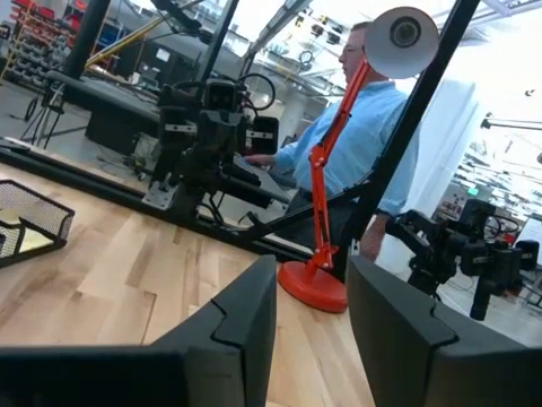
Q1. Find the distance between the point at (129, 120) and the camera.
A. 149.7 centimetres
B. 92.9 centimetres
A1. A. 149.7 centimetres

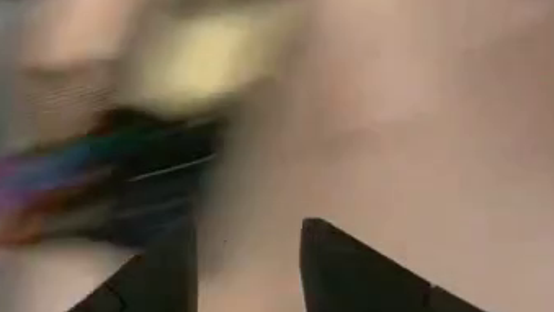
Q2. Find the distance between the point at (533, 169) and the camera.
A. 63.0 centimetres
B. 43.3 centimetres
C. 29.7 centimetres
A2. C. 29.7 centimetres

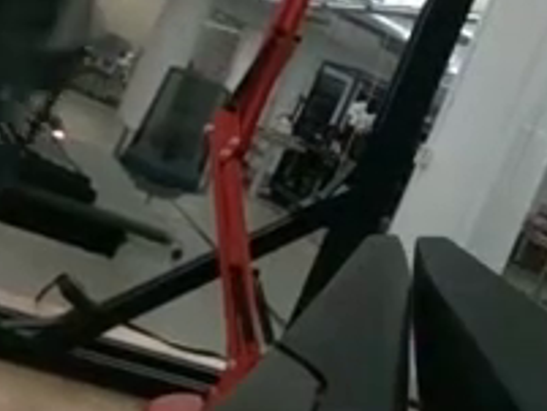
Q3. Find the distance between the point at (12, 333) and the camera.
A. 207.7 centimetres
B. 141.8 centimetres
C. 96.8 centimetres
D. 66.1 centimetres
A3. C. 96.8 centimetres

